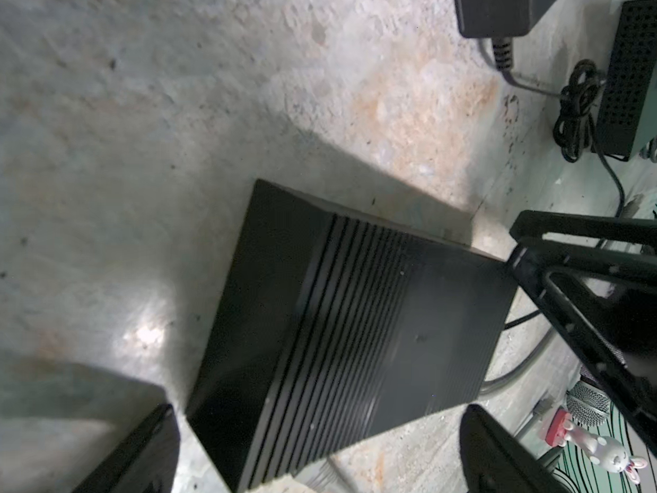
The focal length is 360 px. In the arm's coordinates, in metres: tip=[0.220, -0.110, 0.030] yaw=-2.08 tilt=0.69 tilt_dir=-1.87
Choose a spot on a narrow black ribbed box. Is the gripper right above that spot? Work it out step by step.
Narrow black ribbed box: pixel (363, 309)
Going straight down, the gripper lands at: (315, 423)
Offset right in the picture ≈ 0.015 m
Offset up in the picture ≈ 0.026 m
Picture right, in the arm's axes = (cos(yaw), sin(yaw)) = (cos(-2.08), sin(-2.08)) = (-0.487, -0.873)
Picture up, in the arm's axes = (-sin(yaw), cos(yaw)) = (0.873, -0.487)
Move = offset right × picture right + offset up × picture up = 0.015 × (-0.487, -0.873) + 0.026 × (0.873, -0.487) = (0.015, -0.026) m
New position = tip + move = (0.220, -0.110) + (0.015, -0.026) = (0.235, -0.136) m
Distance to move = √(0.015² + (-0.026)²) = 0.030 m
Lined up (within 0.02 m)? 0.030 ≥ 0.02, so no
